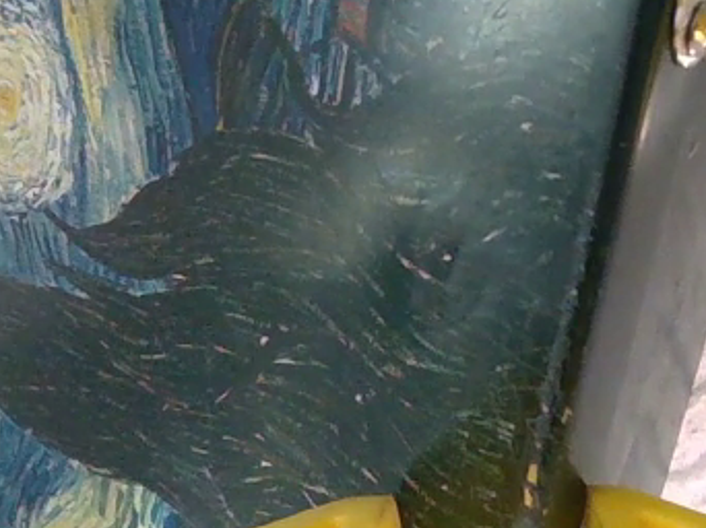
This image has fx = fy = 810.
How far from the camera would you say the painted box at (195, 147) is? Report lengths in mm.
100
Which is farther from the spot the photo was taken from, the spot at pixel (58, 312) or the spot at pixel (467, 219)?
spot at pixel (58, 312)
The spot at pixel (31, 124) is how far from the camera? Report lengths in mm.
121
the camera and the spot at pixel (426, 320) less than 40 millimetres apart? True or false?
false
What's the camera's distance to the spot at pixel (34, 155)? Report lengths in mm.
122
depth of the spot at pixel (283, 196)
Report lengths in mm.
92
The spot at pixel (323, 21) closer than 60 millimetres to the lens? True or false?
false
